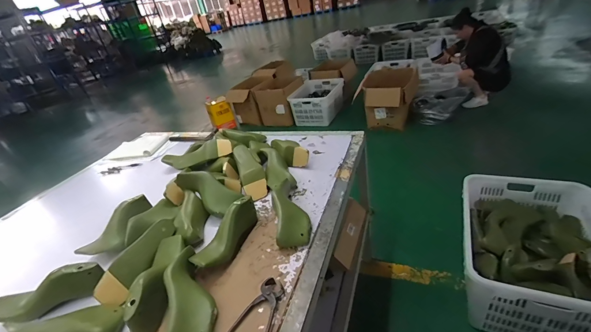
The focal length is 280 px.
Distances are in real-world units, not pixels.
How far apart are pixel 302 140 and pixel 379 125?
1.819 m

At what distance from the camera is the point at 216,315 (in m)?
0.534

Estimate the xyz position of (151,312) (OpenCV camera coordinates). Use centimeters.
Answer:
(-26.7, 27.3, 52.4)

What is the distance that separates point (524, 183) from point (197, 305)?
4.319 feet

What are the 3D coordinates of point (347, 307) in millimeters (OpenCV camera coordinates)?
(174, 476, 948)

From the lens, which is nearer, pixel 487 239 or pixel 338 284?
pixel 338 284

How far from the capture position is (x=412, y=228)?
4.358 feet

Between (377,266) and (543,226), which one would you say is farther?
(377,266)

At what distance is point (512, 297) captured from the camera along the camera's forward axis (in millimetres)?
849

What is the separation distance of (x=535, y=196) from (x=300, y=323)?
1220 mm

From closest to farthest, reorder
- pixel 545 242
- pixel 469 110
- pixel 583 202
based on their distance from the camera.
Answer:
1. pixel 545 242
2. pixel 583 202
3. pixel 469 110

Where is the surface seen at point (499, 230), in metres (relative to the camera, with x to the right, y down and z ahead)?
(0.784, 0.247, 1.086)

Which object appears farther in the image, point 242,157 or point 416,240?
point 416,240

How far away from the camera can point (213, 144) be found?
1012 millimetres

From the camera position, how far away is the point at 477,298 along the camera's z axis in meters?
0.972

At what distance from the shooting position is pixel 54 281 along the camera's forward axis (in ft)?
1.927

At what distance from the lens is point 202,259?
61.6cm

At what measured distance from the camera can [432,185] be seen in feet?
4.293

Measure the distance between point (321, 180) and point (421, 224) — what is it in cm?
72.1

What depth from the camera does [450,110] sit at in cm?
241.1

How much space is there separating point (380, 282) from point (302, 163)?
75.7cm

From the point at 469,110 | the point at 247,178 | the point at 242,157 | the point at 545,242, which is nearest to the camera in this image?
the point at 247,178

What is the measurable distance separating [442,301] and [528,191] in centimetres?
59.1
